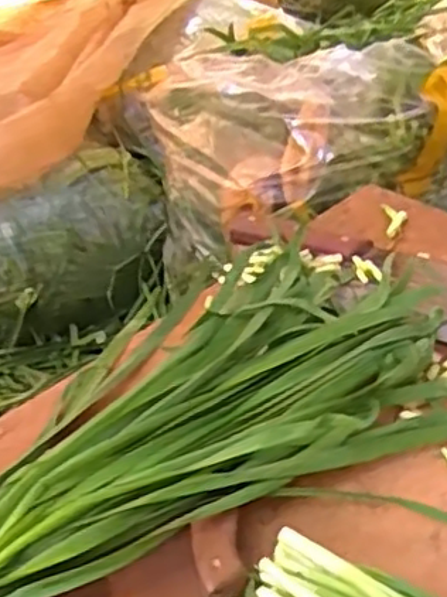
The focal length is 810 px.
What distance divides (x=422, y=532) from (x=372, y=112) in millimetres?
527

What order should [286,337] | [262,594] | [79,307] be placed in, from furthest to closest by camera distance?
[79,307]
[286,337]
[262,594]

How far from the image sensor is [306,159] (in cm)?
89.2

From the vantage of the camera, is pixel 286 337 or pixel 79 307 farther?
pixel 79 307

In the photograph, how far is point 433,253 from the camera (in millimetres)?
711

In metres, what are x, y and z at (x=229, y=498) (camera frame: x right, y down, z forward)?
(0.004, 0.115, 0.460)

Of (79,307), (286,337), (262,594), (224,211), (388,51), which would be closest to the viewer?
(262,594)

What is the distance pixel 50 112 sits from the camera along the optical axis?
1.104m

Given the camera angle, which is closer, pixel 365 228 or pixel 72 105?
pixel 365 228

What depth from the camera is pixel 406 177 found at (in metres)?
0.942

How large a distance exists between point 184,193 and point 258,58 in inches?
7.18

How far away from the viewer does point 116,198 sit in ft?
3.670

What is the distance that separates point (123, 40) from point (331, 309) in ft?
2.782

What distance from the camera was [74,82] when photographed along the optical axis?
1.130 m

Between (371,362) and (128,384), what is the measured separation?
0.557ft

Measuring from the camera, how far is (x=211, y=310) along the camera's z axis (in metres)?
0.620

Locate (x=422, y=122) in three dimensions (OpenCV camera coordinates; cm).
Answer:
(20.3, -18.0, 86.5)

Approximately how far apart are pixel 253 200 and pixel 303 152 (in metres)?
0.073

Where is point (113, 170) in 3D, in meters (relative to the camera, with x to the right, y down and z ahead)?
(-0.154, -0.178, 1.139)

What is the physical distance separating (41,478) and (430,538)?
233 millimetres

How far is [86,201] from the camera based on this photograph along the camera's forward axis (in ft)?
3.604

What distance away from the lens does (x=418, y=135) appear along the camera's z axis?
2.876 ft

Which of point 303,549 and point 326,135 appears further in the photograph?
point 326,135
